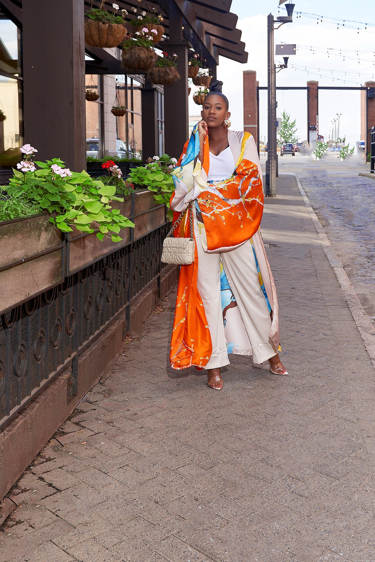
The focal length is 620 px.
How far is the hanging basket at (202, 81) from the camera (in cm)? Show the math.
Endpoints: (192, 79), (210, 82)
True size: about 39.6 cm
Size in pixels = sqrt((210 - 192)^2 + (82 - 79)^2) = 18 px
Distance from the camera = focal length * true size / size in pixels = 620 * 39.6 / 18 = 1364.0 cm
